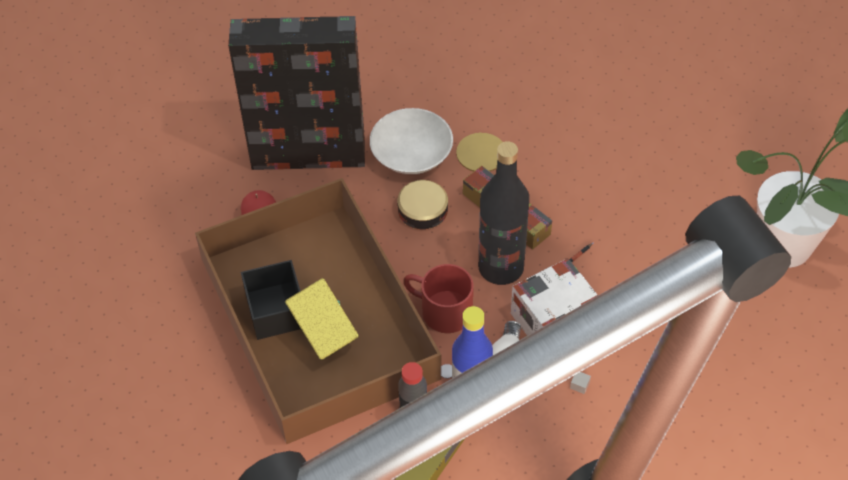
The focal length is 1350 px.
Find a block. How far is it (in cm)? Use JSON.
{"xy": [580, 382], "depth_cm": 207.5}
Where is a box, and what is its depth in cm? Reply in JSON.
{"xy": [299, 91], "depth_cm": 219.3}
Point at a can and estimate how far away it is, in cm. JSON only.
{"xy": [422, 204], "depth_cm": 226.2}
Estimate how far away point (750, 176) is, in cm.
233.1
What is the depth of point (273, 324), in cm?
212.6
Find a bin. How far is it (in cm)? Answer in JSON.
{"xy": [271, 298], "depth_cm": 219.0}
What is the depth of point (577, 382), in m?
2.08
